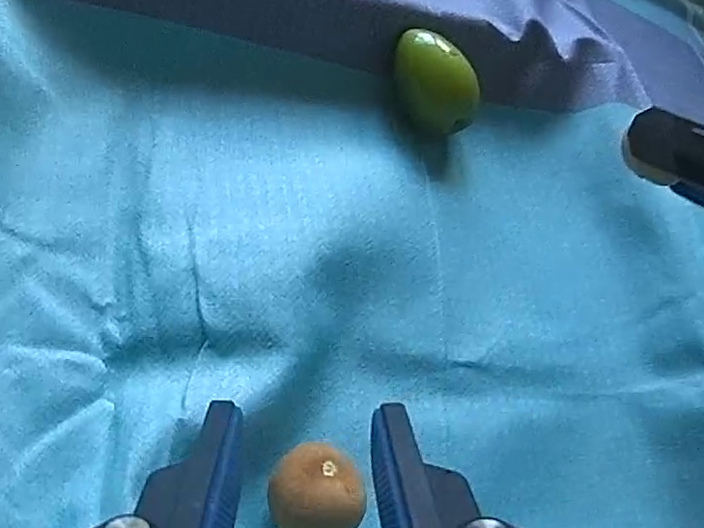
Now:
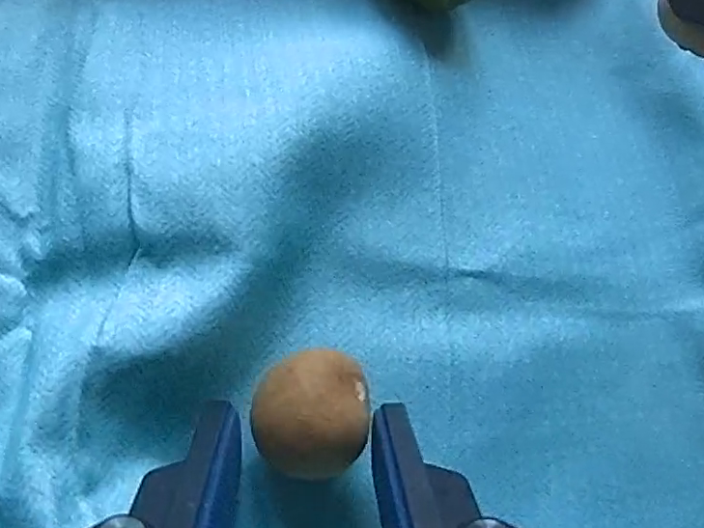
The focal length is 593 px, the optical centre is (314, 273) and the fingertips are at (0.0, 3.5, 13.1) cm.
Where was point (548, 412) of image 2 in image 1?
[522, 475]
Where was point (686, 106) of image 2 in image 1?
[645, 218]
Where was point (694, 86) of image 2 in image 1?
[654, 200]
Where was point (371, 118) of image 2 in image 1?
[386, 236]
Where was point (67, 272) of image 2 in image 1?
[142, 356]
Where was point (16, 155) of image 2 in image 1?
[94, 253]
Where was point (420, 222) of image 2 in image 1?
[426, 321]
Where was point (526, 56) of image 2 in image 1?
[511, 175]
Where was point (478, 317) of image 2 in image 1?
[468, 399]
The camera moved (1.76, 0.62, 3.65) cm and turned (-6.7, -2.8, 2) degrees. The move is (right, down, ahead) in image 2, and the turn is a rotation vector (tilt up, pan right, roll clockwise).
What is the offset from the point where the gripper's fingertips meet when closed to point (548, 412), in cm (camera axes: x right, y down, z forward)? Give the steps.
Match in image 1: (522, 475)
Lens distortion: too large to triangulate
Depth by eye ≈ 14.8 cm
Right of the camera ≈ 6.3 cm
Down from the camera ≈ 3.8 cm
Offset = (right, down, depth) − fingertips = (6.3, 3.8, 14.8) − (0.0, 3.5, 13.1) = (6.3, 0.3, 1.7) cm
If I closed now, would that point be between the fingertips? no
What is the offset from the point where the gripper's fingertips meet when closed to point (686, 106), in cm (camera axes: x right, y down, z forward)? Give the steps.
Match in image 1: (645, 218)
Lens distortion: too large to triangulate
Depth by eye ≈ 18.0 cm
Right of the camera ≈ 13.6 cm
Down from the camera ≈ -6.1 cm
Offset = (right, down, depth) − fingertips = (13.6, -6.1, 18.0) − (0.0, 3.5, 13.1) = (13.6, -9.6, 4.9) cm
If I closed now, would that point be between the fingertips? no
